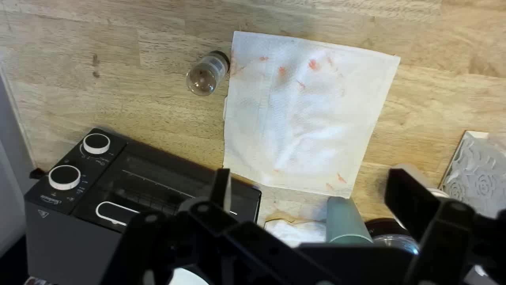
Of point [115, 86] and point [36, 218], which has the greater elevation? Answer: Point [36, 218]
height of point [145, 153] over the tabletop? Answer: 3.3 cm
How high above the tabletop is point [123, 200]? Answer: 15.1 cm
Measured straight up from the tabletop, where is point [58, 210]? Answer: 20.6 cm
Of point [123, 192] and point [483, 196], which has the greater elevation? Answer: Point [123, 192]
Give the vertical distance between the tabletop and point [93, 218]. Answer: 19.9 cm
